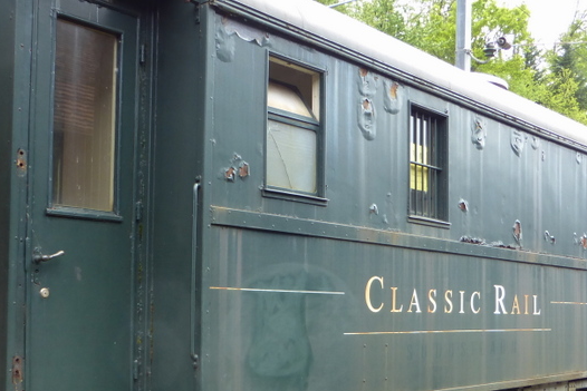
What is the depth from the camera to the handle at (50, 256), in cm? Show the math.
Opposite edges: (32, 259), (64, 253)
True size across the view ≈ 14.4 cm
Size in the image = √((64 − 32)² + (259 − 253)²) = 33 px
Focal length ≈ 810 px
Distance = focal length × true size / size in the image = 810 × 14.4 / 33 = 353.5 cm
